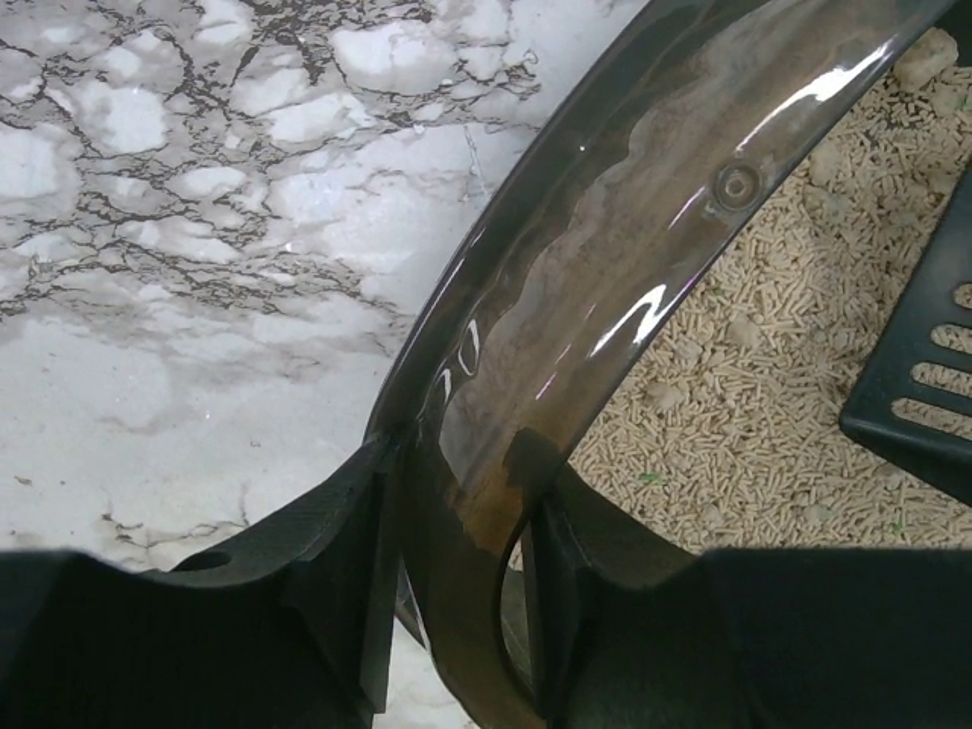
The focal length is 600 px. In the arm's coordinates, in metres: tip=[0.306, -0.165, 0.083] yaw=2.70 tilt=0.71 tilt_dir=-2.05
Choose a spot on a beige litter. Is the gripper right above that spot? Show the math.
Beige litter: at (717, 444)
Spot straight below the gripper: (464, 447)
Gap right in the image ≈ 0.088 m
Gap up in the image ≈ -0.016 m
Image right, in the arm's axes = (cos(yaw), sin(yaw)) = (cos(2.70), sin(2.70)) = (-0.904, 0.427)
Image up, in the arm's axes = (-sin(yaw), cos(yaw)) = (-0.427, -0.904)
Move = gap right · image right + gap up · image up = 0.088 · (-0.904, 0.427) + (-0.016) · (-0.427, -0.904) = (-0.073, 0.052) m
Goal = tip + move = (0.306, -0.165) + (-0.073, 0.052) = (0.233, -0.113) m
Length of the move = √((-0.073)² + 0.052²) = 0.090 m
Lined up (within 0.02 m)? 0.090 ≥ 0.02, so no
